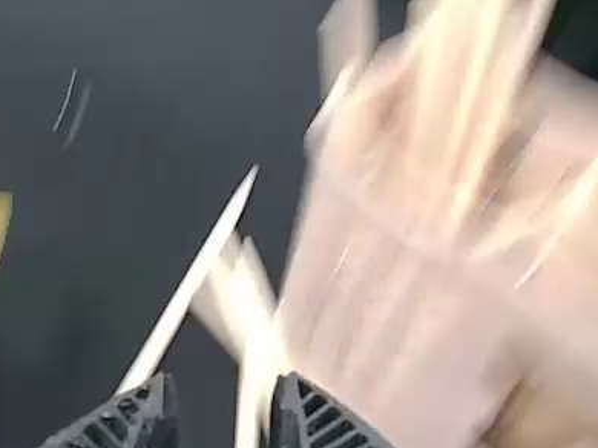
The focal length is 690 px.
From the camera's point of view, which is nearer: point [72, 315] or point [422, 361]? Point [422, 361].
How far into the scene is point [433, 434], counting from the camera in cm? ~27.3 centimeters.
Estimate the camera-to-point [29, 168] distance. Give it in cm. ~32.4 centimeters.
